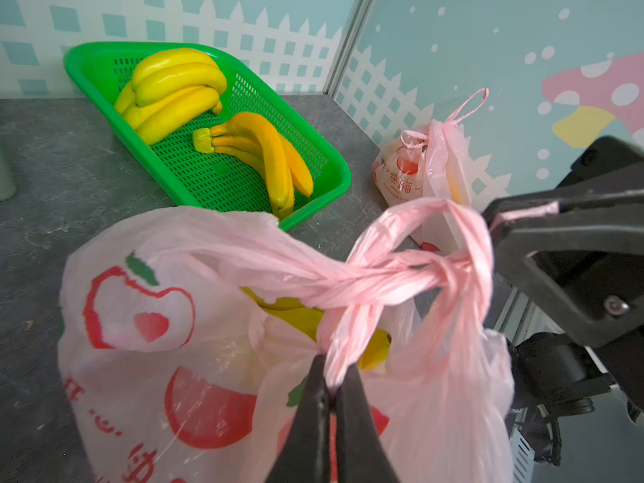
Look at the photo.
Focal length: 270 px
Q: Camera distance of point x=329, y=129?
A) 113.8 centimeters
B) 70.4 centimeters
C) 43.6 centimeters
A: B
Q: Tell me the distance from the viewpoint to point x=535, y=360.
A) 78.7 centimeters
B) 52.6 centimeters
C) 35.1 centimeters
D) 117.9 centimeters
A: C
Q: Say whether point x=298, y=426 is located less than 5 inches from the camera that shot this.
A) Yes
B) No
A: A
